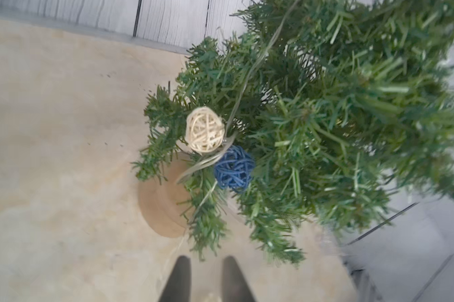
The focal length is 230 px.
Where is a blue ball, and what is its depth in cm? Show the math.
Position in the image: (237, 179)
Opposite edges: (221, 187), (249, 154)
Span in pixels = √((249 − 221)² + (187 − 154)²) = 43 px
Real span ≈ 2.7 cm
Depth = focal length × real span ÷ span in pixels = 230 × 2.7 ÷ 43 = 14.4 cm
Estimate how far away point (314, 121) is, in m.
0.13
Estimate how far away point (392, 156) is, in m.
0.13
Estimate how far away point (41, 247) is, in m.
0.23
